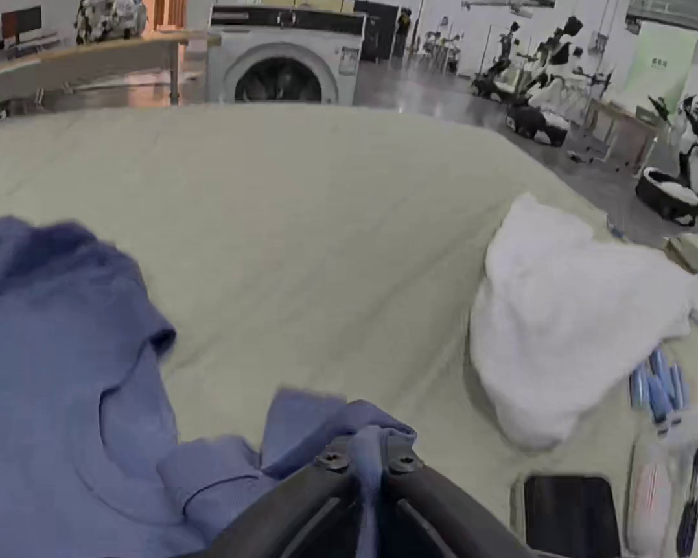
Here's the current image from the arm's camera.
Which one is closer up, the point at column 369, row 398 or the point at column 420, row 333?
Answer:
the point at column 369, row 398
Figure out whether the point at column 288, row 83 or the point at column 280, row 205 is nearer the camera.
Answer:
the point at column 280, row 205
Need to know if the point at column 476, row 118 is further from the camera than the point at column 290, row 297. Yes or no?
Answer:
yes
What is the true 3D distance from the point at column 476, row 118 to the point at column 280, row 205? Measure in mm.
Answer:
4639 millimeters
